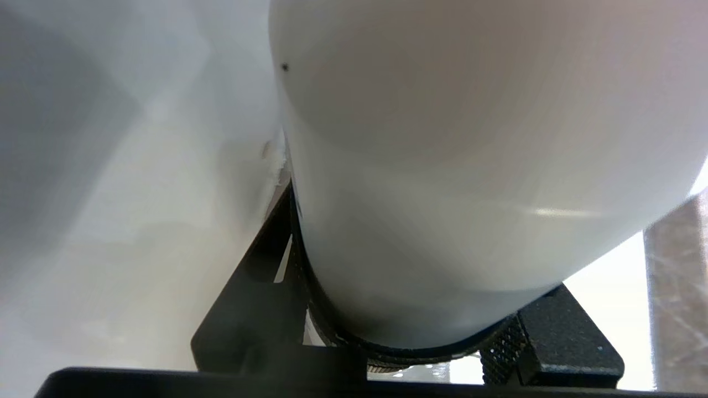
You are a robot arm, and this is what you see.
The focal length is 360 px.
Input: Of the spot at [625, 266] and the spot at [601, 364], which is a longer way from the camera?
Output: The spot at [625, 266]
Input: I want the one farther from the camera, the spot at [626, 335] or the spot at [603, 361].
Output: The spot at [626, 335]
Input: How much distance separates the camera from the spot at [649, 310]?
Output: ~25.4 cm
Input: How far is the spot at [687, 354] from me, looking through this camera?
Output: ~22.5 cm
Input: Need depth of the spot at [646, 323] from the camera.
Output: ~25.4 cm
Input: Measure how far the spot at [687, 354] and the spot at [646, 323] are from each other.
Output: ~3.0 cm
